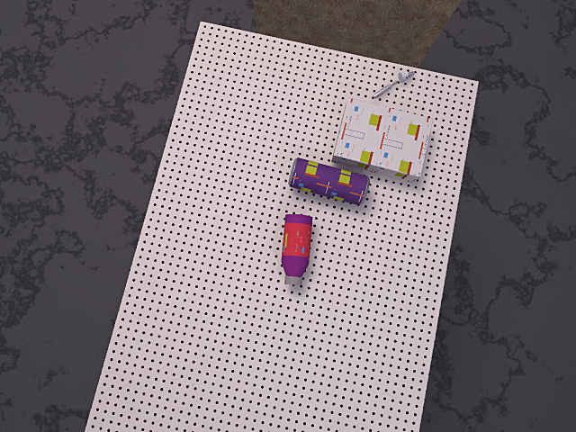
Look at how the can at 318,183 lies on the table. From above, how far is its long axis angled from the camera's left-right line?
15°.
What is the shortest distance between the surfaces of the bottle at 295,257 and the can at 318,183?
4.2 cm.
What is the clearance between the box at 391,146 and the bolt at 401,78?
7.1 cm.
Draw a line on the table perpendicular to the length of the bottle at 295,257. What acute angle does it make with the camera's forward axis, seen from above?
85°.
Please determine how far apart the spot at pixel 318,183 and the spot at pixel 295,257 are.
13.1 cm.
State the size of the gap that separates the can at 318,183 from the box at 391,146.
1.7 cm.
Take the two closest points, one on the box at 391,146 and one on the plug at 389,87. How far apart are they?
2.9 cm.
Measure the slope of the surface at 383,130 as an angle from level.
0°.
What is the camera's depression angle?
82°.
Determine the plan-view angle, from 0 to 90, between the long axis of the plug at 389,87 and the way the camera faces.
52°.
